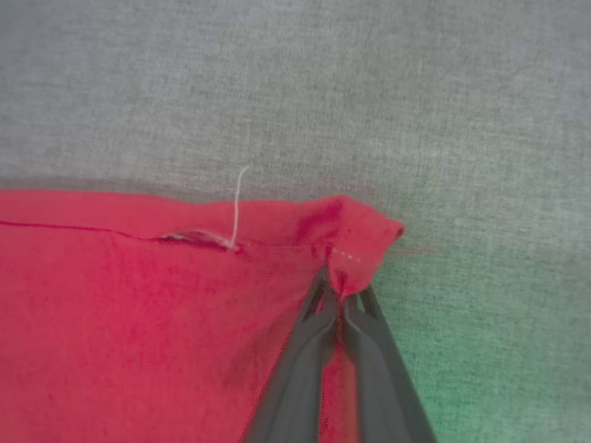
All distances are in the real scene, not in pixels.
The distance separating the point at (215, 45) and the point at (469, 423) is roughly 17 cm.
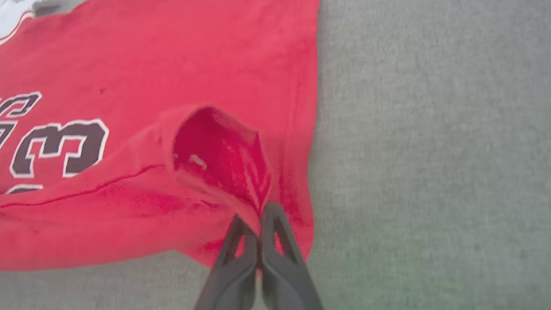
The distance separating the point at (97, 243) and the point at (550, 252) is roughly 21 cm.
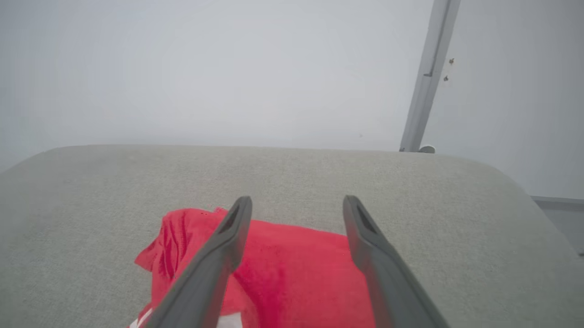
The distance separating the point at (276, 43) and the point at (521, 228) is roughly 54 cm.
